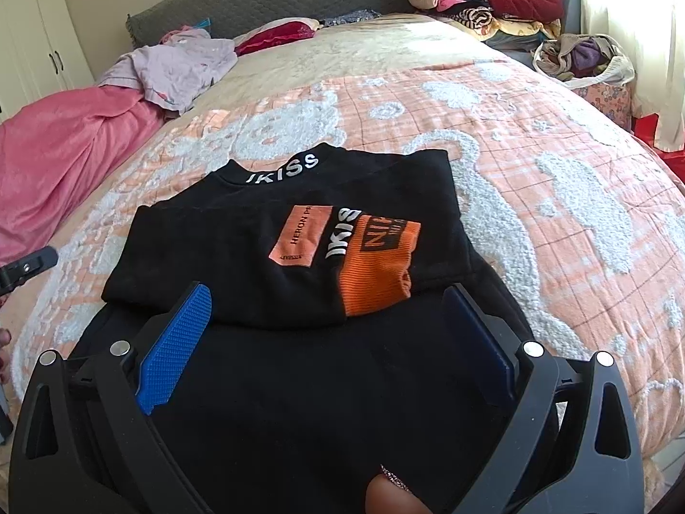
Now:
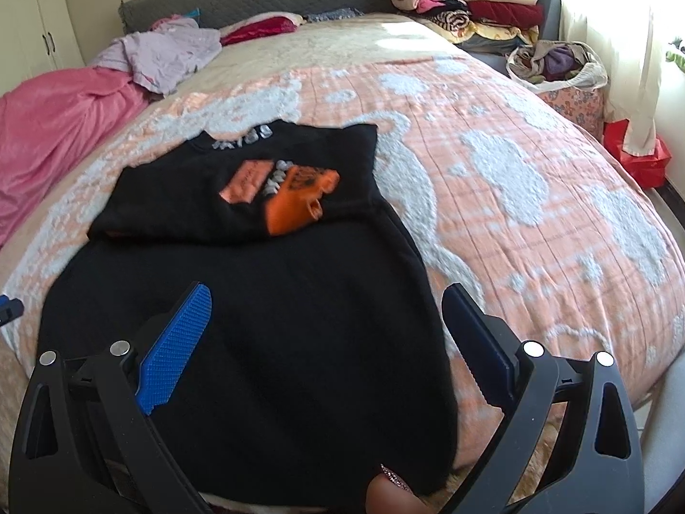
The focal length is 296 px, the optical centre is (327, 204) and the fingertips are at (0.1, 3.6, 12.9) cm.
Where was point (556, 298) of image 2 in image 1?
[649, 354]
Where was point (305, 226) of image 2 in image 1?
[393, 305]
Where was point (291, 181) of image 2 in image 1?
[363, 238]
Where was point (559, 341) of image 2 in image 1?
[649, 398]
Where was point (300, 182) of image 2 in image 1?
[375, 239]
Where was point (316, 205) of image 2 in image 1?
[406, 277]
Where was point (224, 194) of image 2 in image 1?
[274, 254]
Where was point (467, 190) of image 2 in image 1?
[563, 234]
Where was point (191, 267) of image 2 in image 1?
[244, 357]
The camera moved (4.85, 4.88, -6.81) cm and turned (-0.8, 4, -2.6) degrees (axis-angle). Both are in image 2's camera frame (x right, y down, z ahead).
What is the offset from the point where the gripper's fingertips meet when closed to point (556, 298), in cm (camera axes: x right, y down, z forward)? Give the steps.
In image 1: (649, 354)
Lens distortion: too large to triangulate
Depth ≈ 18.2 cm
Right of the camera ≈ 19.2 cm
Down from the camera ≈ 7.8 cm
From the fingertips = (right, down, depth) − fingertips = (19.2, 7.8, 18.2) − (0.1, 3.6, 12.9) = (19.1, 4.2, 5.3) cm
Would closing now pinch that exact spot? no
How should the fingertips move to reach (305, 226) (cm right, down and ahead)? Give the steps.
In image 1: (393, 305)
Lens distortion: small
Corrected for the turn = (393, 305) rotated by (0.8, -4, 2.6) degrees = (367, 302)
Shift in y = 302 − 226 = 76 px
Pixels from centre = 302 − 204 = 98 px
Depth = (focal length × move down − pixels from centre × move ahead) ÷ shift = (296 × 4.88 − 98 × (-6.81)) ÷ 76 = (1444.48 − (-667.38)) ÷ 76 = 2111.86 ÷ 76 = 27.8 cm
Right of the camera = (x − centre x) × depth ÷ focal length = (305 − 327) × 27.8 ÷ 296 = -2.1 cm
Down from the camera = (y − centre y) × depth ÷ focal length = (226 − 204) × 27.8 ÷ 296 = 2.1 cm
From the fingertips = (right, down, depth) − fingertips = (-2.1, 2.1, 27.8) − (0.1, 3.6, 12.9) = (-2.2, -1.5, 14.9) cm
Would closing now pinch that exact spot? no
